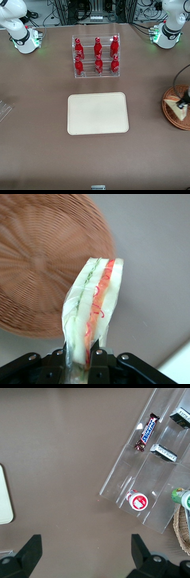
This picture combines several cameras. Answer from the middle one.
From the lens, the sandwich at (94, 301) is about 14.3 centimeters away.
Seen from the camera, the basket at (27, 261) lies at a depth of 31.1 centimeters.
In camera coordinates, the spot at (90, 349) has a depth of 12.1 centimeters.
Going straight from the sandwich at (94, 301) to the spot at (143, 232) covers 22.0 centimeters.
